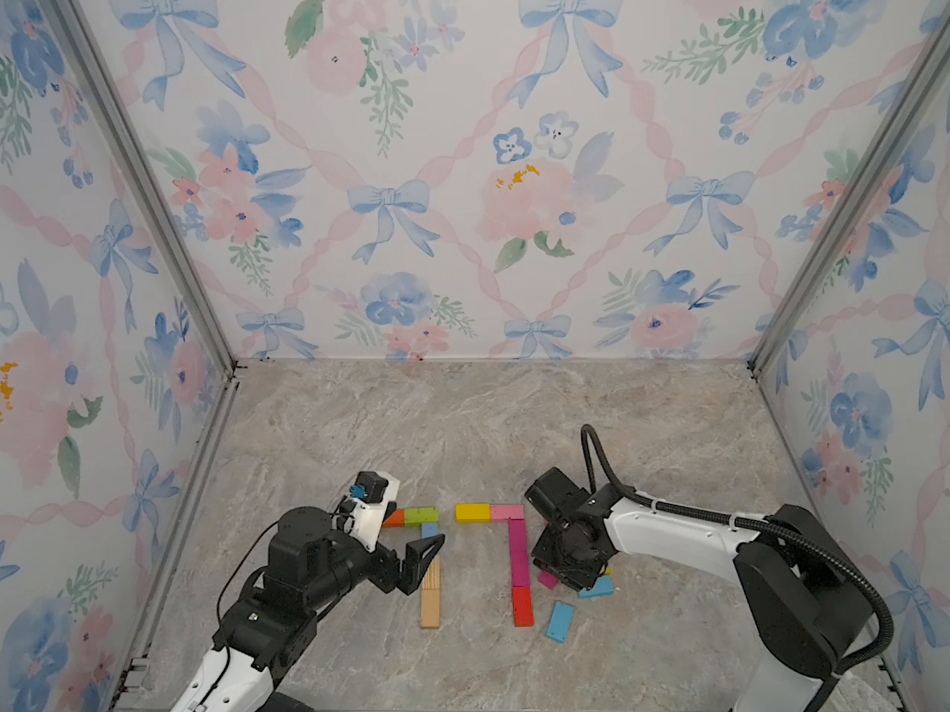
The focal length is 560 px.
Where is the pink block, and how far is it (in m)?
(500, 513), 0.991 m
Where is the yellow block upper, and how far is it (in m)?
(465, 513), 0.989 m
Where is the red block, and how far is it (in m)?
(524, 613), 0.886 m
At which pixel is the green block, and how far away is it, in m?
(413, 517), 0.983 m
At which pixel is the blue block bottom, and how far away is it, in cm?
(559, 627), 86.6 cm
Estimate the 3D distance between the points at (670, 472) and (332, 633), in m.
0.67
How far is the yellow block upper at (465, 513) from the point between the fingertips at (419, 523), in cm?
23.3
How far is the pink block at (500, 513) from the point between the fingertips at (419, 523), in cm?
25.9
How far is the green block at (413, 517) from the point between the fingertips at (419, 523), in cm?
22.0
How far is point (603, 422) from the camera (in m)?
1.14
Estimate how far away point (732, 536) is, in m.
0.53
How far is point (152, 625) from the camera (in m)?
0.89
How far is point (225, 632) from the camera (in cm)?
55.2
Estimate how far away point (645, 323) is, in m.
1.20
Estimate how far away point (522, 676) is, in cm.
83.1
